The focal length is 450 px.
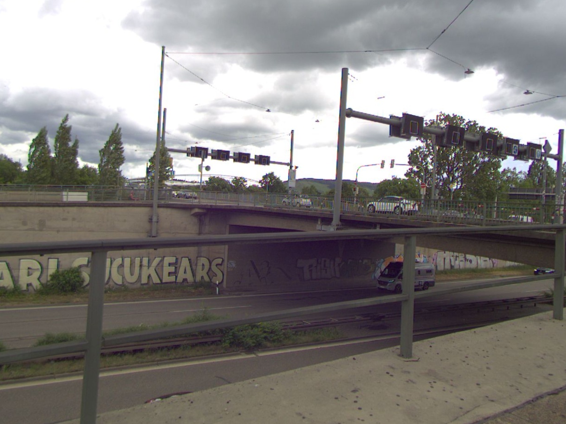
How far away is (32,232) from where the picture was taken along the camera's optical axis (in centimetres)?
2945

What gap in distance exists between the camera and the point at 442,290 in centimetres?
4285

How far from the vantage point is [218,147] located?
5678 centimetres

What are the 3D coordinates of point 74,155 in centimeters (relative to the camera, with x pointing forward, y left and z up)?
(4620, 2216, 577)

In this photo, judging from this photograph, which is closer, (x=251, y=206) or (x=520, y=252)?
(x=520, y=252)

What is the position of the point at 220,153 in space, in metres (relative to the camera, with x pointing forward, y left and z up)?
(57.10, 7.97, 7.09)

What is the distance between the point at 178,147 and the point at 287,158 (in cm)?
1669

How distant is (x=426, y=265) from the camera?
1779 inches

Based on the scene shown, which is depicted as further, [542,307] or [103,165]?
[103,165]

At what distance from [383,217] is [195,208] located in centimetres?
1724

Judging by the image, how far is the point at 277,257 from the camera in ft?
137

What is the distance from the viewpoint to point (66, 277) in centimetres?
3020

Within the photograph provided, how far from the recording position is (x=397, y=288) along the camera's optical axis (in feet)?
138

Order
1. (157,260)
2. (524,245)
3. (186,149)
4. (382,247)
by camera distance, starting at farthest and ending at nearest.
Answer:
(186,149)
(382,247)
(157,260)
(524,245)

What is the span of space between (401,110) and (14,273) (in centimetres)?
2691

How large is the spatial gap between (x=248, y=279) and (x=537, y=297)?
80.3ft

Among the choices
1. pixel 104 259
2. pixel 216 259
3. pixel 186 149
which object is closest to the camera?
pixel 104 259

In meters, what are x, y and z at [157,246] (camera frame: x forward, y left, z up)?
(34.87, 9.86, -2.60)

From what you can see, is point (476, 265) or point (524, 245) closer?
point (524, 245)

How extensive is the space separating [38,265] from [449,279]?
133 ft

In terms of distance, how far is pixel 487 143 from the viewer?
3330cm

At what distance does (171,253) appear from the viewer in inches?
1403

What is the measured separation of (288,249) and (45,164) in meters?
26.1
